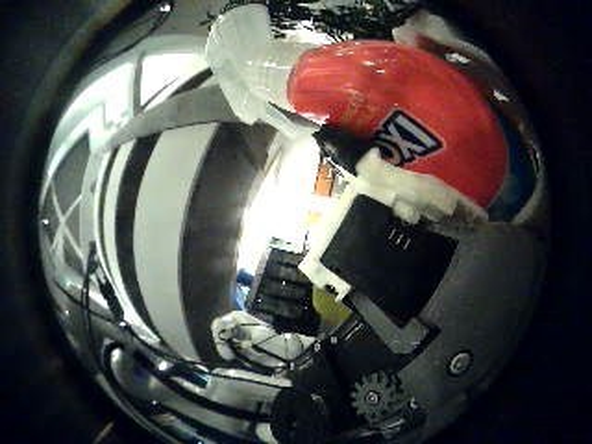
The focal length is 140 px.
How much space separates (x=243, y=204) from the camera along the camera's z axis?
3205 mm

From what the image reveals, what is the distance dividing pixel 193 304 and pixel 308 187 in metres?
5.28

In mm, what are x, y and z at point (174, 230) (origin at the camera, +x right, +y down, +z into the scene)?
(-1604, 151, 1529)

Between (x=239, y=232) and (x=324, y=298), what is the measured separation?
2.88 meters

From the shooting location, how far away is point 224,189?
7.607ft

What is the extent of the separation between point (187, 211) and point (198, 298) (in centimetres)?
168.2

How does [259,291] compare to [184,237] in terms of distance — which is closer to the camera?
[184,237]

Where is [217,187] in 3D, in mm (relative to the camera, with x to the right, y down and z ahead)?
(-1251, -514, 2095)

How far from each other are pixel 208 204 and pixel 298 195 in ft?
13.25

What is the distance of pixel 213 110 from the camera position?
1.47 meters

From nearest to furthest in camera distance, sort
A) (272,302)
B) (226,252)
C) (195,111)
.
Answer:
(195,111) < (226,252) < (272,302)

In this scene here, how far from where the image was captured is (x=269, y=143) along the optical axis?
344.4 centimetres

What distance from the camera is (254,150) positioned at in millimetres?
2883

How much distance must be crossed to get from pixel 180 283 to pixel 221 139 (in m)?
2.23

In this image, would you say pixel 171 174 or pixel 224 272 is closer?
pixel 171 174

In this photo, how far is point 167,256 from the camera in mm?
1507

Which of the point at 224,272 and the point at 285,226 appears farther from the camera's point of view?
the point at 285,226

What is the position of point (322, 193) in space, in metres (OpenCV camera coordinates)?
(1.192, -1.066, 5.678)

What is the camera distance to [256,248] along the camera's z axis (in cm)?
464.6

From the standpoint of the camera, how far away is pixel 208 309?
2.38 metres

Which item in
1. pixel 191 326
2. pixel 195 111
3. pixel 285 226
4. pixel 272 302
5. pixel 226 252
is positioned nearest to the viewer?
pixel 195 111

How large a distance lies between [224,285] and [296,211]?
11.893 ft

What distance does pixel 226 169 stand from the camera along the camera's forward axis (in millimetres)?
2188
